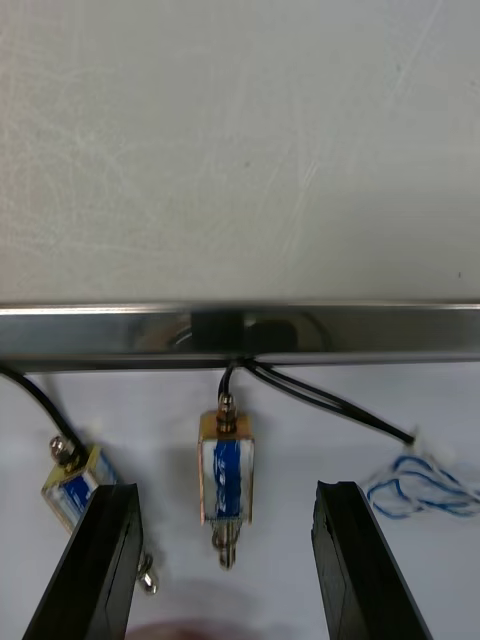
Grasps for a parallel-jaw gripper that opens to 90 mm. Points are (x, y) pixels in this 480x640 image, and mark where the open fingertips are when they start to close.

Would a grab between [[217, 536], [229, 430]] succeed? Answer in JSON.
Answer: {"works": false, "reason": "too_narrow"}

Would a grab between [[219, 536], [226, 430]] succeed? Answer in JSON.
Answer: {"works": false, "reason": "too_narrow"}

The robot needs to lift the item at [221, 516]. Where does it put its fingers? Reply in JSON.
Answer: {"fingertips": [[164, 485], [281, 485]]}

